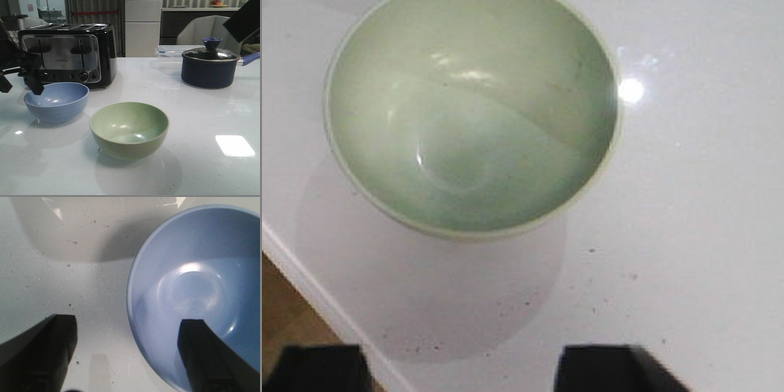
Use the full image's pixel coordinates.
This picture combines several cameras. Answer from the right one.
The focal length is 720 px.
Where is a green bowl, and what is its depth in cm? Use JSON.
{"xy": [473, 101], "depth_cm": 37.1}
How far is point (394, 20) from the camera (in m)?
0.342
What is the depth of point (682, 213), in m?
0.367
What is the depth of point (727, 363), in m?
0.340
